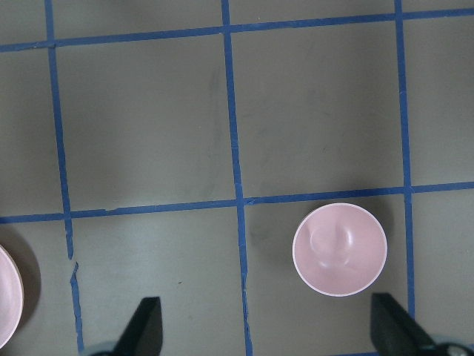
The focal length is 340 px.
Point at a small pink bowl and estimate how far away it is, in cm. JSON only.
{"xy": [339, 242], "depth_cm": 48.1}
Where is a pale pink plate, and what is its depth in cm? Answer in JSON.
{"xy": [10, 279], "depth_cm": 47.9}
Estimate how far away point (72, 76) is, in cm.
47.2
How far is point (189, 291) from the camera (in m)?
0.49
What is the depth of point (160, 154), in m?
0.48
